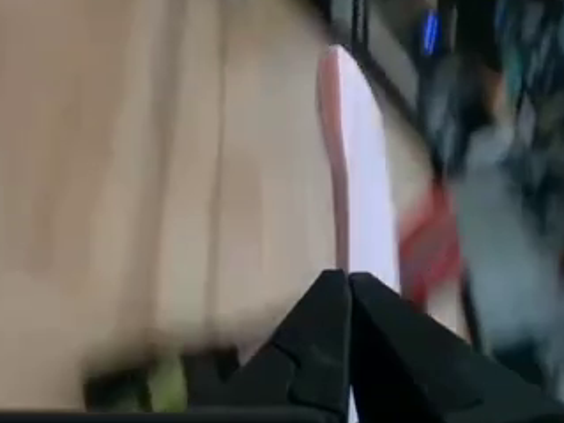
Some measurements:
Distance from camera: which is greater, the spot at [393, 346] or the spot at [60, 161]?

spot at [60, 161]

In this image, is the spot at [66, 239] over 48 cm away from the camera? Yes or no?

No.

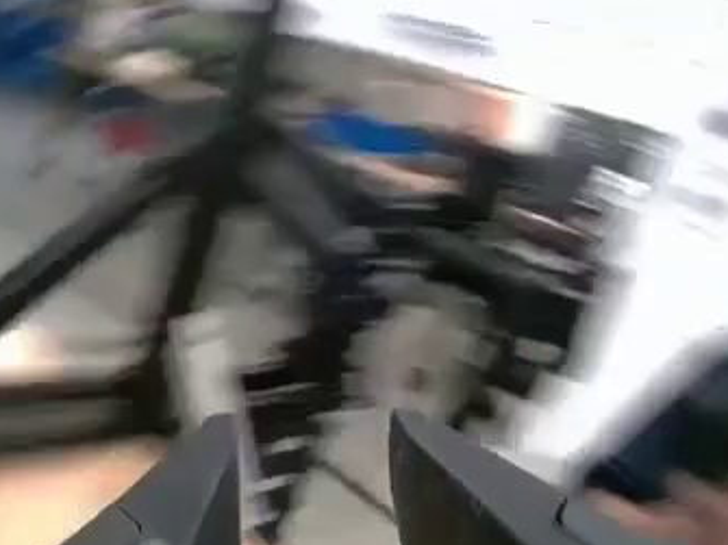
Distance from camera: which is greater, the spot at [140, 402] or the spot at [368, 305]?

spot at [368, 305]

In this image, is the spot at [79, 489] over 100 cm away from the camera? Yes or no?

No.

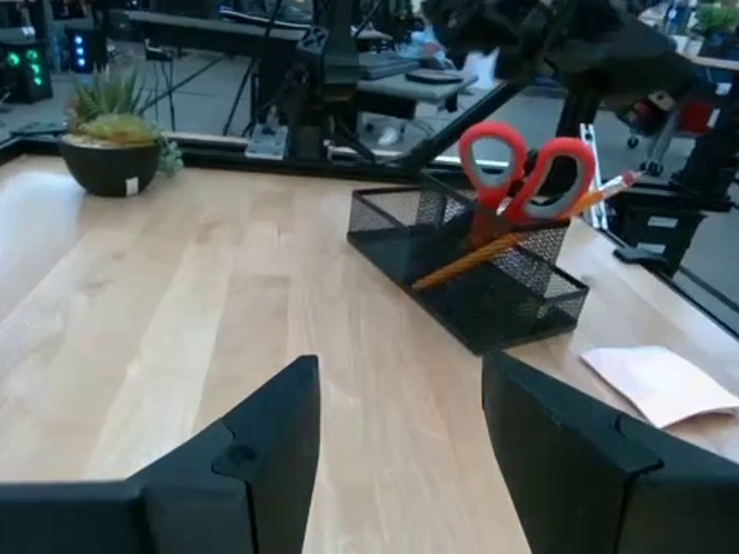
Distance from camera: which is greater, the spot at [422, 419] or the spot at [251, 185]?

spot at [251, 185]

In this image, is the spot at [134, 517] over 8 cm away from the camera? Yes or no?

No.

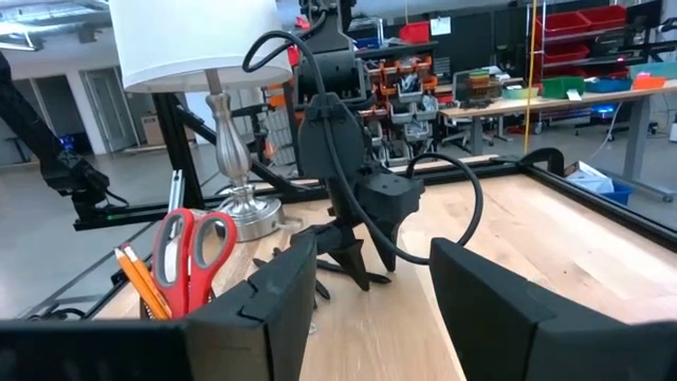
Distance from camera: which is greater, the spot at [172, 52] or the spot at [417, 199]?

spot at [172, 52]

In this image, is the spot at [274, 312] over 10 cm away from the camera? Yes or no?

No.

